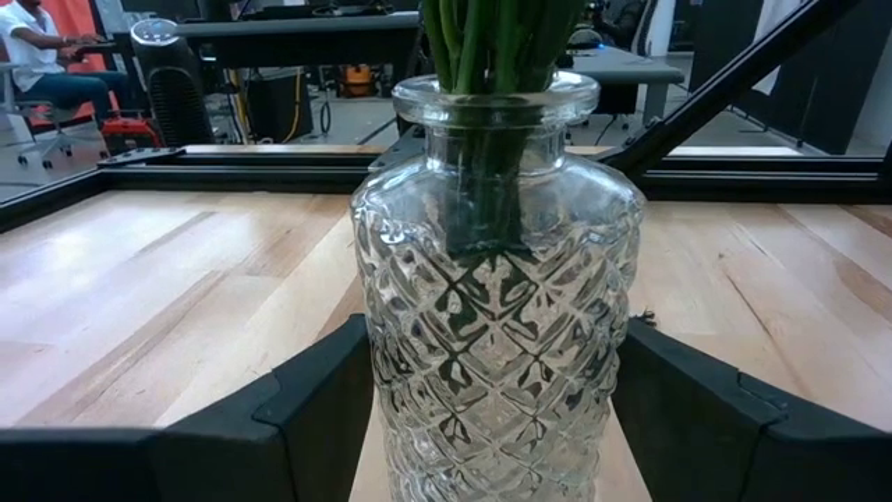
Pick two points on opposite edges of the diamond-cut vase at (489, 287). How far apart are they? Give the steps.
Real size ~ 4.9 cm
Endpoints: (364, 287), (627, 287)
Size in pixels = 627 - 364 = 263 px
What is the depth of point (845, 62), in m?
2.877
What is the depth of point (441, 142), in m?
0.074
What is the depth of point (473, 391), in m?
0.080
